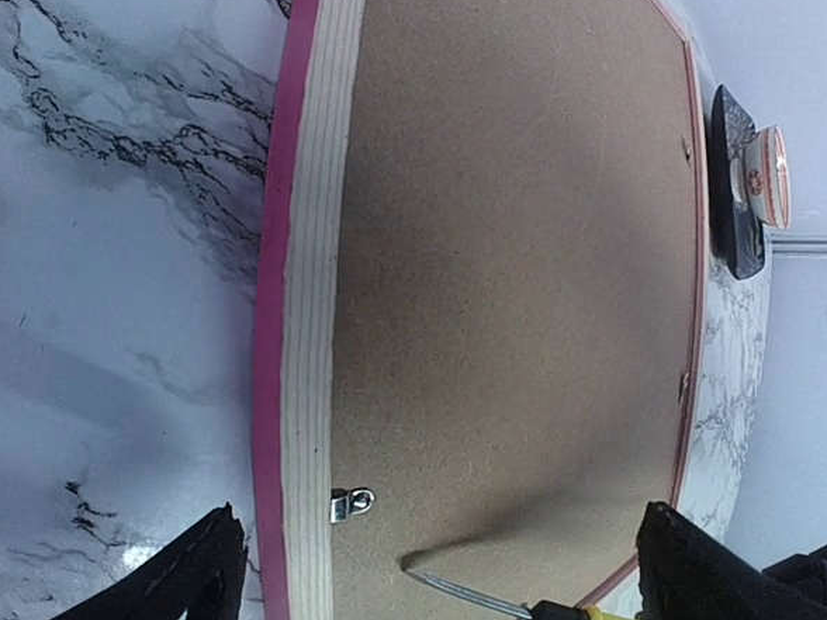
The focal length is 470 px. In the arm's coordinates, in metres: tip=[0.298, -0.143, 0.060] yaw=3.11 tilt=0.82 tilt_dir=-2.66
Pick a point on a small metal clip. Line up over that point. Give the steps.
Small metal clip: pixel (349, 502)
Where the gripper would land: (335, 476)
Offset right in the image ≈ 0.003 m
Offset up in the image ≈ -0.009 m
Image right, in the arm's axes = (cos(yaw), sin(yaw)) = (cos(3.11), sin(3.11)) = (-1.000, 0.032)
Image up, in the arm's axes = (-sin(yaw), cos(yaw)) = (-0.032, -1.000)
Move = offset right × image right + offset up × image up = 0.003 × (-1.000, 0.032) + (-0.009) × (-0.032, -1.000) = (-0.003, 0.009) m
New position = tip + move = (0.298, -0.143) + (-0.003, 0.009) = (0.295, -0.134) m
Distance to move = √((-0.003)² + 0.009²) = 0.009 m
Lined up already (within 0.02 m)? 0.009 < 0.02, so yes
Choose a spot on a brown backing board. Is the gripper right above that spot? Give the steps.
Brown backing board: pixel (518, 269)
Where the gripper would land: (335, 476)
Offset right in the image ≈ 0.081 m
Offset up in the image ≈ 0.057 m
Image right, in the arm's axes = (cos(yaw), sin(yaw)) = (cos(3.11), sin(3.11)) = (-1.000, 0.032)
Image up, in the arm's axes = (-sin(yaw), cos(yaw)) = (-0.032, -1.000)
Move = offset right × image right + offset up × image up = 0.081 × (-1.000, 0.032) + 0.057 × (-0.032, -1.000) = (-0.083, -0.054) m
New position = tip + move = (0.298, -0.143) + (-0.083, -0.054) = (0.215, -0.197) m
Distance to move = √((-0.083)² + (-0.054)²) = 0.099 m
Lined up (within 0.02 m)? 0.099 ≥ 0.02, so no
